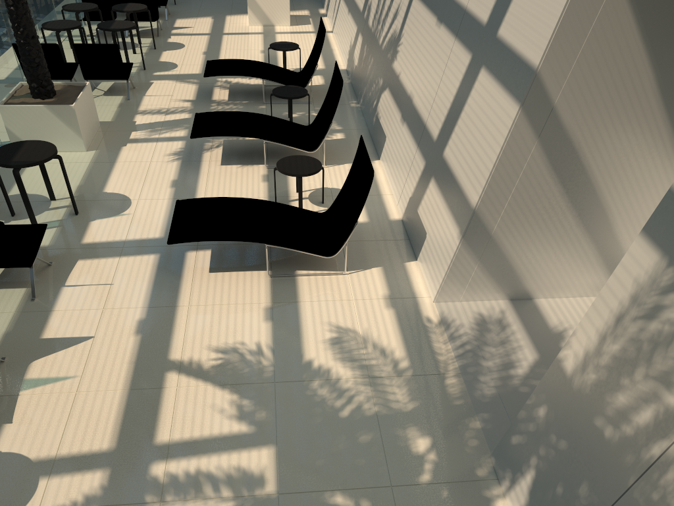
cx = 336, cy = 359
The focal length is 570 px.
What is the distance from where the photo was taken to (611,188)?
203 inches

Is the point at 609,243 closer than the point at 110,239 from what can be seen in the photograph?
Yes

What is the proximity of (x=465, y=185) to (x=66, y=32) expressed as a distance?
1120 cm

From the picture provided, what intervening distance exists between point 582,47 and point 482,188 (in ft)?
4.11

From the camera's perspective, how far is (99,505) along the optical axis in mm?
3989

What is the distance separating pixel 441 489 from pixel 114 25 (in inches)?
419

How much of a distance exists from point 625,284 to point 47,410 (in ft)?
14.0

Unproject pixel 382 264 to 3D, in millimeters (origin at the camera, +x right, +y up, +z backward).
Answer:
(505, 1052, -6334)

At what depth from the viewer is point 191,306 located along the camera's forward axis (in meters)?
5.69

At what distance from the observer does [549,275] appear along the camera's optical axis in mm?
5753

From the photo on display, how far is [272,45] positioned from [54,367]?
8393 millimetres

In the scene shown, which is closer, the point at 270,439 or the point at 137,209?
the point at 270,439

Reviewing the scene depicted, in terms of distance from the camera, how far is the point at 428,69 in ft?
22.3

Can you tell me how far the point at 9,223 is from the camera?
674cm

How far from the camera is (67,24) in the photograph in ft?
34.3

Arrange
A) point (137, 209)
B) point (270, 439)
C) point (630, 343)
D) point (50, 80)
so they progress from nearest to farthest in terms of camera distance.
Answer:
1. point (630, 343)
2. point (270, 439)
3. point (137, 209)
4. point (50, 80)

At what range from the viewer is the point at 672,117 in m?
4.77

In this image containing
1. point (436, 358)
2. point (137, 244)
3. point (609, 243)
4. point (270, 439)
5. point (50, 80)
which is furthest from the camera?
point (50, 80)

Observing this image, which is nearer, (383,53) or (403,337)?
(403,337)

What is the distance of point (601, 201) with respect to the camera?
524cm

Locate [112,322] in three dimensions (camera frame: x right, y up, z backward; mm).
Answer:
(-2137, 355, -5457)

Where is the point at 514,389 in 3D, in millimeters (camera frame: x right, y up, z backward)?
(1534, -252, -4961)

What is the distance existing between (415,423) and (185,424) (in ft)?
6.02
